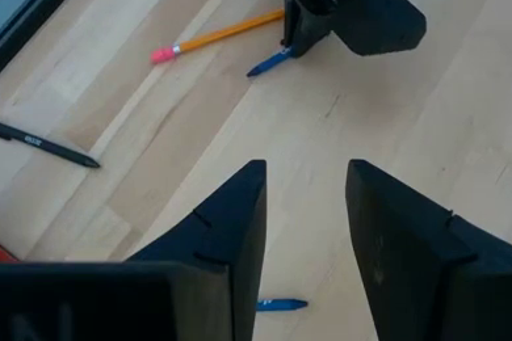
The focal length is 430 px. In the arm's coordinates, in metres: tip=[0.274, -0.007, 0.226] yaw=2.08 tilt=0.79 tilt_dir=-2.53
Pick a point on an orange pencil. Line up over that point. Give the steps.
Orange pencil: at (166, 54)
Where the gripper would land: (315, 269)
Error right in the picture ≈ -0.136 m
Error up in the picture ≈ 0.198 m
Picture right, in the arm's axes = (cos(yaw), sin(yaw)) = (cos(2.08), sin(2.08)) = (-0.487, 0.873)
Picture up, in the arm's axes = (-sin(yaw), cos(yaw)) = (-0.873, -0.487)
Move = error right · picture right + error up · picture up = -0.136 · (-0.487, 0.873) + 0.198 · (-0.873, -0.487) = (-0.107, -0.215) m
Goal = tip + move = (0.274, -0.007) + (-0.107, -0.215) = (0.167, -0.222) m
Distance to move = √((-0.107)² + (-0.215)²) = 0.240 m
Lined up to begin with (within 0.02 m)? 0.240 ≥ 0.02, so no
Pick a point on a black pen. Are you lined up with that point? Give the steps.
Black pen: at (3, 130)
Where the gripper would land: (315, 269)
Error right in the picture ≈ -0.294 m
Error up in the picture ≈ 0.128 m
Picture right, in the arm's axes = (cos(yaw), sin(yaw)) = (cos(2.08), sin(2.08)) = (-0.487, 0.873)
Picture up, in the arm's axes = (-sin(yaw), cos(yaw)) = (-0.873, -0.487)
Move = error right · picture right + error up · picture up = -0.294 · (-0.487, 0.873) + 0.128 · (-0.873, -0.487) = (0.031, -0.319) m
Goal = tip + move = (0.274, -0.007) + (0.031, -0.319) = (0.305, -0.326) m
Distance to move = √(0.031² + (-0.319)²) = 0.321 m
Lined up (within 0.02 m)? 0.321 ≥ 0.02, so no
